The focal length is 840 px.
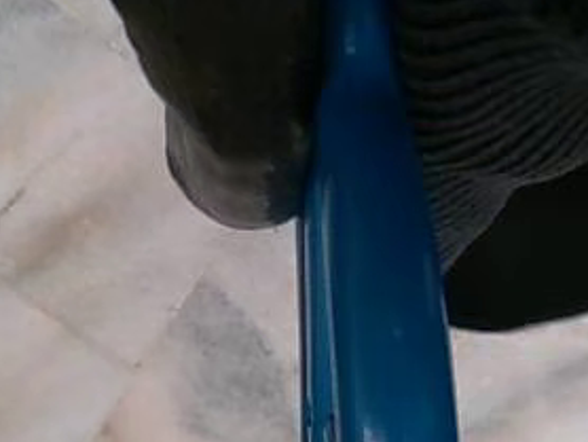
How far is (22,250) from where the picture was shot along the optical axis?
0.851m

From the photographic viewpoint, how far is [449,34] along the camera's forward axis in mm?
74

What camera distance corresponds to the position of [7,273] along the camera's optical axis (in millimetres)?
861

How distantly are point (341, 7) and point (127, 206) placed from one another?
76.6 centimetres

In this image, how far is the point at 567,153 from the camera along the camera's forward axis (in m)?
0.079

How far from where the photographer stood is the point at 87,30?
78.2 centimetres

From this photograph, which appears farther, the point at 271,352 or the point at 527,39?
the point at 271,352

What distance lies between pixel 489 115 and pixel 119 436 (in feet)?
2.888

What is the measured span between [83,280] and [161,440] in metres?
0.194

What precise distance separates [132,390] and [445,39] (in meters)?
0.847

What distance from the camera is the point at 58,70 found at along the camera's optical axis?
2.608ft

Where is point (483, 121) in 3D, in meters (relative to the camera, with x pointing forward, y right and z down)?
(0.074, 0.017, -0.009)

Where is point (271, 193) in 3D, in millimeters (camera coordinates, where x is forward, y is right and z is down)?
(83, -2, -3)

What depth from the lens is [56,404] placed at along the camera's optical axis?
896 millimetres

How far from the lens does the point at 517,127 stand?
0.075m

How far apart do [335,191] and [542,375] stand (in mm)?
788

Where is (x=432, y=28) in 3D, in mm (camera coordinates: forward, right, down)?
(74, 12, -17)

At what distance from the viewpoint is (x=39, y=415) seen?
90.3 cm

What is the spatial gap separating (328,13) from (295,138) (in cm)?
1.1

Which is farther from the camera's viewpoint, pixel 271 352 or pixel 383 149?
pixel 271 352
